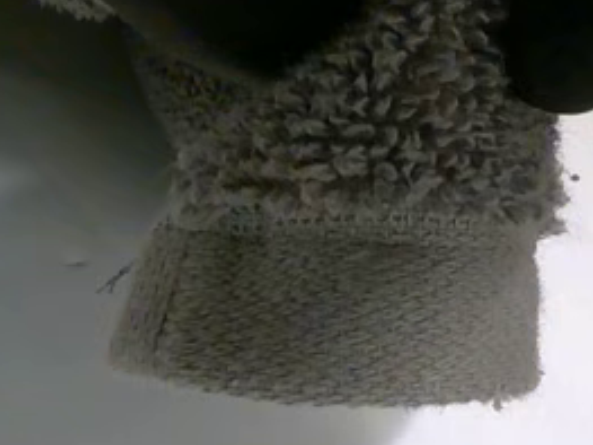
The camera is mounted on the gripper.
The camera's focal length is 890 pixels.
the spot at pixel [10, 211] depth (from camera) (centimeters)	19.3
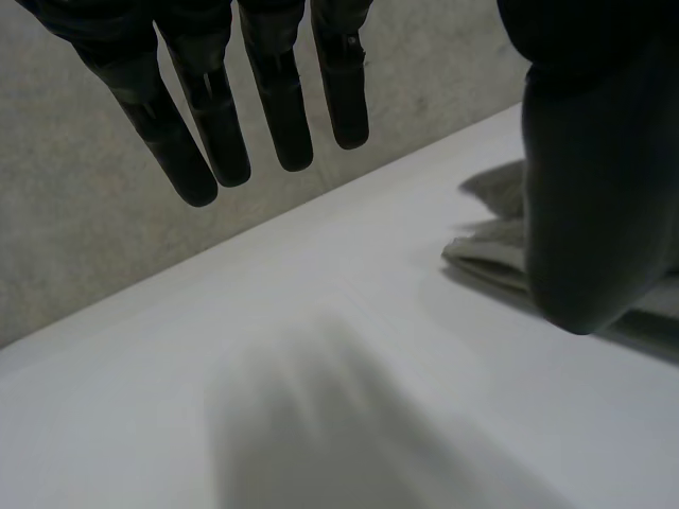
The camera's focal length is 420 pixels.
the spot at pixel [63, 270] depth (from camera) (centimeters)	59.7
